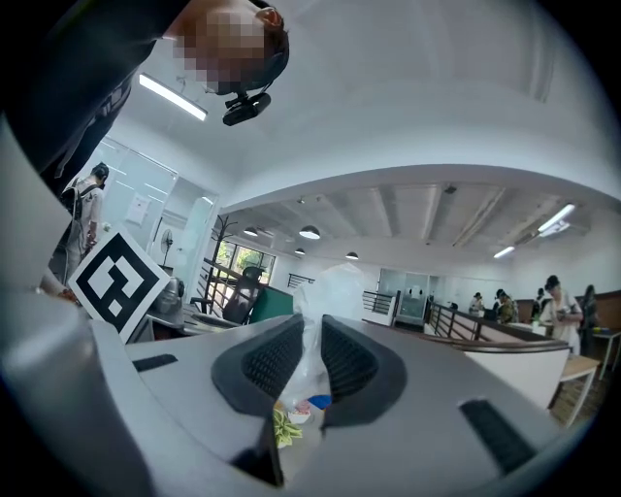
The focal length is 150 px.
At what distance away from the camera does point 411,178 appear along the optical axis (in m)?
1.014

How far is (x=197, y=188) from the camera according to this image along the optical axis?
2691 mm

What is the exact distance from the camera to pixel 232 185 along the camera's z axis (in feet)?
9.739

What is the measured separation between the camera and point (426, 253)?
4.946 m

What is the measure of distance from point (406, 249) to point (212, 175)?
6.747m

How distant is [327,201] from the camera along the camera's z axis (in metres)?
4.415

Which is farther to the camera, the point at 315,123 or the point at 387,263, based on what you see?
the point at 387,263

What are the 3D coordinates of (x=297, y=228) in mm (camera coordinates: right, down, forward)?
(-681, -815, 6688)

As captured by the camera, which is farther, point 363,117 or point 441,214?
point 441,214

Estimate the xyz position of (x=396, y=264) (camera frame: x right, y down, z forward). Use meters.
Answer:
(3.348, 0.727, 5.357)

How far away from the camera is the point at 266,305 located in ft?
4.214

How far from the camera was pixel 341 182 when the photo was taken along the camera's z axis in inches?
53.75

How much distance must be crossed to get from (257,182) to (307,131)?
1130 millimetres

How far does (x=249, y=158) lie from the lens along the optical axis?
9.493ft

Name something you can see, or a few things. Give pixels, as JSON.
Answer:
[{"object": "wad", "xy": [325, 290]}]

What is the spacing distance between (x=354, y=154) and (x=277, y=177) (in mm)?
1100

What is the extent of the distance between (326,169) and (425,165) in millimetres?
906

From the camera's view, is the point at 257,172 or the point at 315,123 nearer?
the point at 315,123
